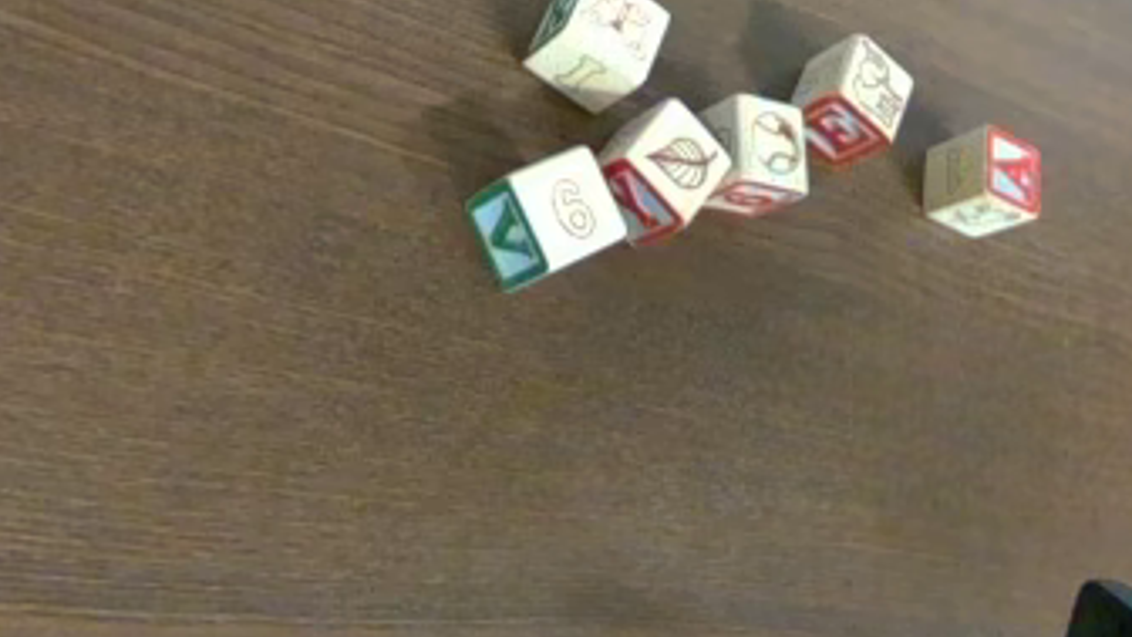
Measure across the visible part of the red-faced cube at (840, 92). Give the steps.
Actual span: about 4.4 cm
Endpoints: (810, 62), (891, 143)
Span in the image = sqrt((891 - 810)^2 + (143 - 62)^2) = 115 px
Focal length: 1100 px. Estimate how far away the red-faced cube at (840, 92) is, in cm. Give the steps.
Distance = focal length * actual span / span in the image = 1100 * 4.4 / 115 = 42.1 cm
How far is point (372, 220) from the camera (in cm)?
31.9
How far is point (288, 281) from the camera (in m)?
0.302
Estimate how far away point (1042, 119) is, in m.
0.489
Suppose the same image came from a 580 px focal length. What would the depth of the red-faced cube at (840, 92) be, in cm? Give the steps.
Distance = focal length * actual span / span in the image = 580 * 4.4 / 115 = 22.2 cm
